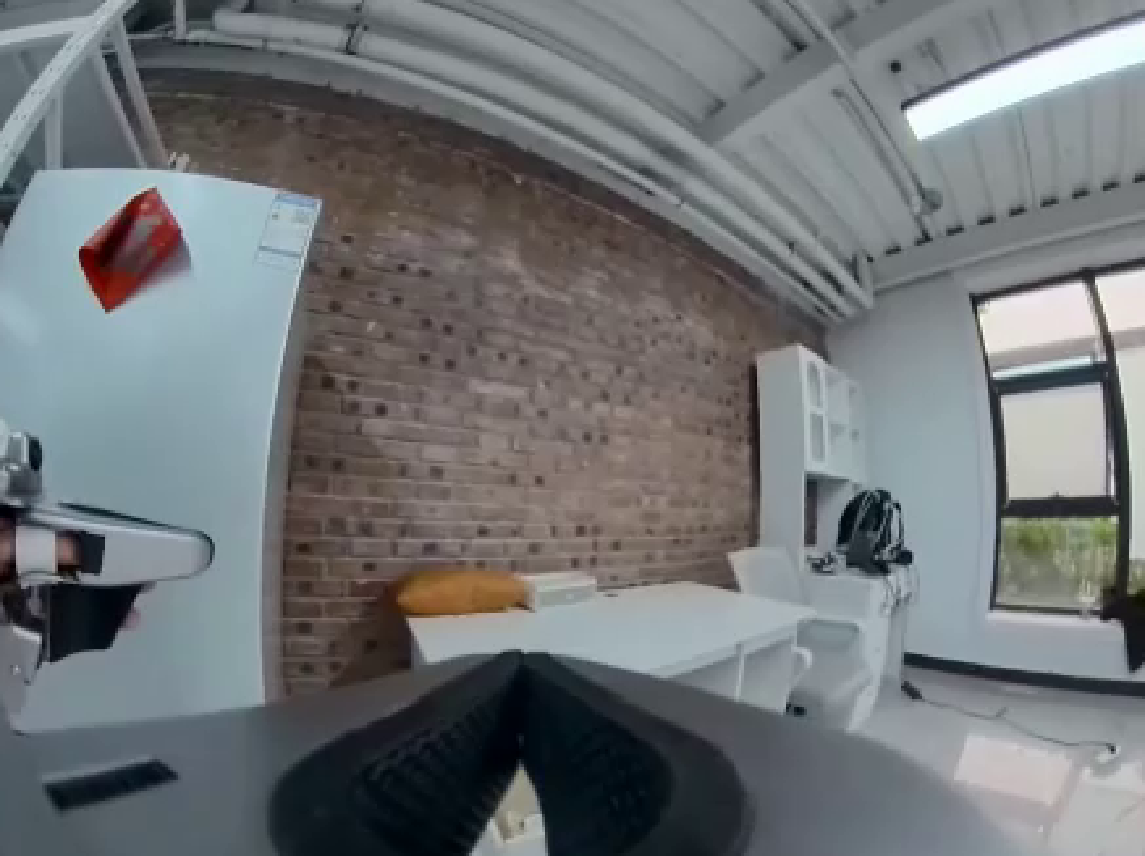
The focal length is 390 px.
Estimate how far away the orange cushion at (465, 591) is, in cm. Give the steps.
Actual span ≈ 35.6 cm
Edge pixels: (396, 591), (525, 591)
Apparent span = 525 - 396 = 129 px
Distance = focal length * actual span / apparent span = 390 * 35.6 / 129 = 107.6 cm
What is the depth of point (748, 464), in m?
1.957
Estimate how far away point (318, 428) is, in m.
1.027
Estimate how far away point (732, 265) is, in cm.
206.5
